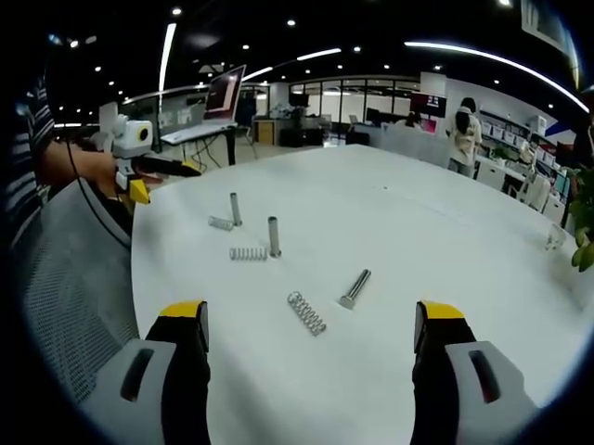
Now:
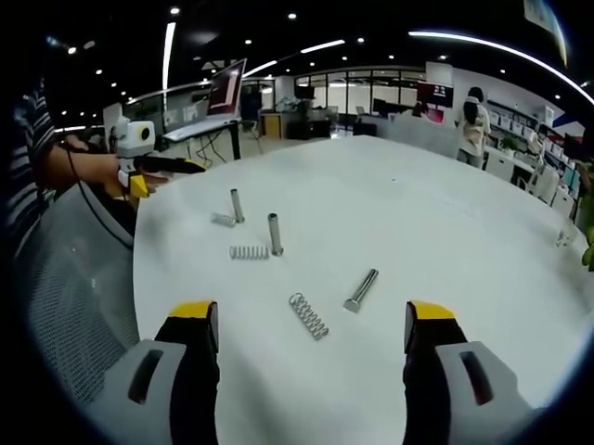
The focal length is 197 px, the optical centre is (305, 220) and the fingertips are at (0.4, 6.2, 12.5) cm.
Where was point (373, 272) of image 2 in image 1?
[365, 272]
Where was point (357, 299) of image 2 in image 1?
[352, 297]
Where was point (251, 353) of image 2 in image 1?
[251, 349]
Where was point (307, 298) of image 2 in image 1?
[304, 296]
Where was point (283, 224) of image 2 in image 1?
[280, 228]
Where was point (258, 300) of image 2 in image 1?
[257, 299]
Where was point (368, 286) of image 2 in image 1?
[361, 284]
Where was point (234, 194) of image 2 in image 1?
[233, 197]
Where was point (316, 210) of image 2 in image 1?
[311, 216]
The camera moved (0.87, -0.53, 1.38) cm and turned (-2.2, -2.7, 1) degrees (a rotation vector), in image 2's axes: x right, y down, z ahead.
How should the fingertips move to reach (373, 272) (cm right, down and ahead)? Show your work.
Match in image 1: (365, 272)
Lens distortion: small
Without the rotation = (365, 272) rotated by (2.2, 2.7, -1) degrees = (376, 264)
Shift in y = 264 - 272 = -8 px, too small to triangulate
Depth ~ 21.1 cm
Right of the camera ~ 7.8 cm
Down from the camera ~ 6.0 cm
Offset = (right, down, depth) - fingertips = (7.8, 6.0, 21.1) - (0.4, 6.2, 12.5) = (7.4, -0.2, 8.6) cm
Between the fingers? no
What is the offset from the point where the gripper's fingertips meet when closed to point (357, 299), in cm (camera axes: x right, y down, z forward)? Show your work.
Match in image 1: (352, 297)
Lens distortion: too large to triangulate
Depth ~ 18.2 cm
Right of the camera ~ 5.3 cm
Down from the camera ~ 8.0 cm
Offset = (right, down, depth) - fingertips = (5.3, 8.0, 18.2) - (0.4, 6.2, 12.5) = (4.9, 1.8, 5.7) cm
Between the fingers? no
